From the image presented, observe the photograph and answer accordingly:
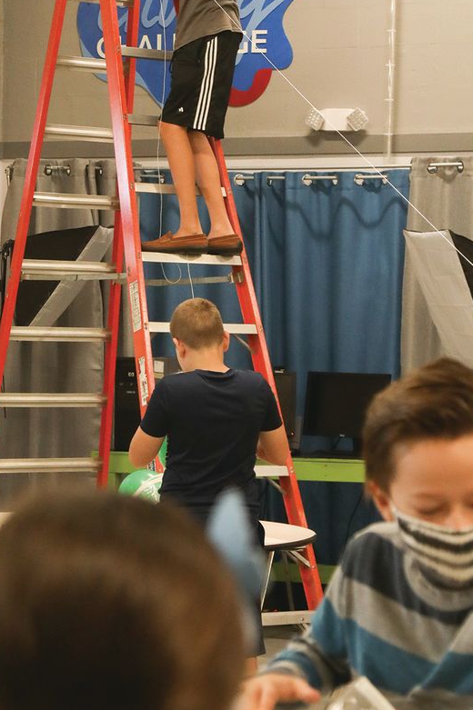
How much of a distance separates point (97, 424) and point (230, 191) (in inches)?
60.2

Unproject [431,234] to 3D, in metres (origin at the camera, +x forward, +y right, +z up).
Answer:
(6.89, 0.85, 0.53)

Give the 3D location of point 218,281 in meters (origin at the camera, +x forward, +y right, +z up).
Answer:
(6.81, -0.08, 0.32)

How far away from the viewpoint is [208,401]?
467 centimetres

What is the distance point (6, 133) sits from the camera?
8.46 metres

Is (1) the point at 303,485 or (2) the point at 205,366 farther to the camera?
(1) the point at 303,485

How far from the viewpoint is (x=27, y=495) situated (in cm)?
89

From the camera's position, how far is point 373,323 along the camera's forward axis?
757 centimetres

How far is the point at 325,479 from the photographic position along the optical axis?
23.0ft

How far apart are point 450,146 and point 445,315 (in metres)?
1.03

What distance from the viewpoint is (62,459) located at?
290 inches

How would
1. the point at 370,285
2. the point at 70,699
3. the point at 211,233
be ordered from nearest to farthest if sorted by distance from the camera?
the point at 70,699 → the point at 211,233 → the point at 370,285

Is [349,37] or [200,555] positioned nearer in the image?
[200,555]

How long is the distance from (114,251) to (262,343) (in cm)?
101

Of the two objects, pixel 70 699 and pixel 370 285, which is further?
pixel 370 285

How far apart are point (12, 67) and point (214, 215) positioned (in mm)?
2617

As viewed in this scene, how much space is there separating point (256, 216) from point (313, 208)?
0.28 metres

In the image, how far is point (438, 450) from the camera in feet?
5.56

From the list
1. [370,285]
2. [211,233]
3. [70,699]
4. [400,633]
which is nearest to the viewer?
[70,699]

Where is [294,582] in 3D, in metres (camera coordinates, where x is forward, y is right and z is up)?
(7.46, 0.27, -1.07)

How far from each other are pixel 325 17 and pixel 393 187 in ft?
3.16

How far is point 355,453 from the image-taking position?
23.5 ft

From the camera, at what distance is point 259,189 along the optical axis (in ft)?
25.5
